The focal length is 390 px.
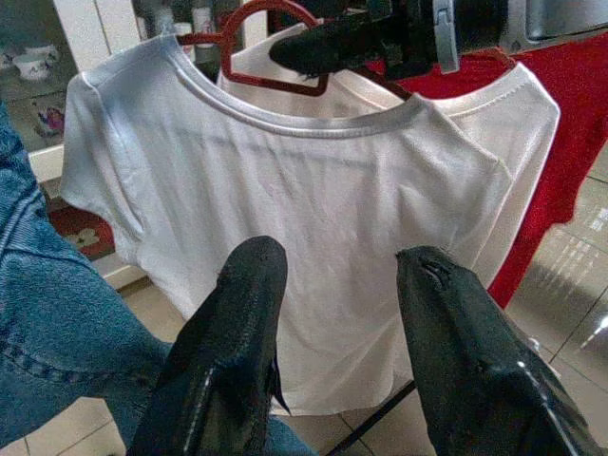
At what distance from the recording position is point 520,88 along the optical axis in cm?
32.6

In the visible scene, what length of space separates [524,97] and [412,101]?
119 mm

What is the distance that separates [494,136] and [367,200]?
0.13m

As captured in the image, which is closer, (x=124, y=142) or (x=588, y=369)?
(x=124, y=142)

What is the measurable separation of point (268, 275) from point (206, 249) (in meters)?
0.35

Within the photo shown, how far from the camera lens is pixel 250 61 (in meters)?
0.35

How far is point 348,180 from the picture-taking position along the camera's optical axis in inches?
13.29

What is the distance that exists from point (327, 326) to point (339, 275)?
8.2 cm

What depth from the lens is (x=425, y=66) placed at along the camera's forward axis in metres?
0.22

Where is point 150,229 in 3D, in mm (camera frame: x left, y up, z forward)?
(165, -3, 409)

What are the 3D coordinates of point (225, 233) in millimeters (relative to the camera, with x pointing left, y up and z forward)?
(82, -7, 392)

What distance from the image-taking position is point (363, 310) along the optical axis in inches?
16.80

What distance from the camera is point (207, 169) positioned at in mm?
353

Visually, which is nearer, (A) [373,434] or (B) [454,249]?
(B) [454,249]

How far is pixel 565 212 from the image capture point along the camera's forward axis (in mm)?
488

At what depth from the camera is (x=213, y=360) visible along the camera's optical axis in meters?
0.06

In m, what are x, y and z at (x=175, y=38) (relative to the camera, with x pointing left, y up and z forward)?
(0.099, 0.142, 0.290)

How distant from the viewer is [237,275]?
0.08 meters

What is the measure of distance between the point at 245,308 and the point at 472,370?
3.9 cm

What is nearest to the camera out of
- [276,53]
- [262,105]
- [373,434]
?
[276,53]

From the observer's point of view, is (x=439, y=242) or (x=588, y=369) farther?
(x=588, y=369)

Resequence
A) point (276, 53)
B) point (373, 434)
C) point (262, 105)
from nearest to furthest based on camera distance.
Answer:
point (276, 53)
point (262, 105)
point (373, 434)
